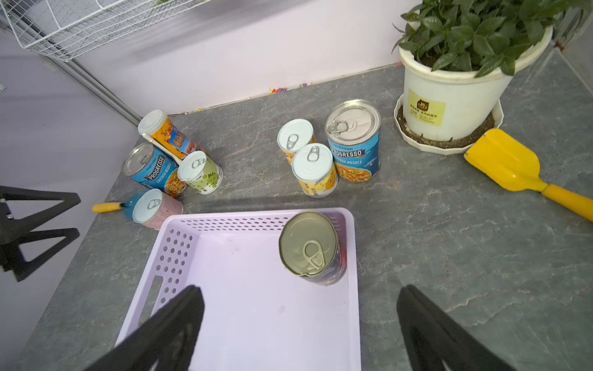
Give the depth of the pink-labelled can at (157, 208) relative to the camera. I need it in m.
0.429
Is the orange-labelled can at (166, 133) nearer to the point the photo was taken from than the point at (531, 344)?
no
Estimate depth: the green-labelled can at (201, 172). I need it in m.
0.444
The point at (366, 118) or the point at (81, 333): which one is nearer the camera?
point at (366, 118)
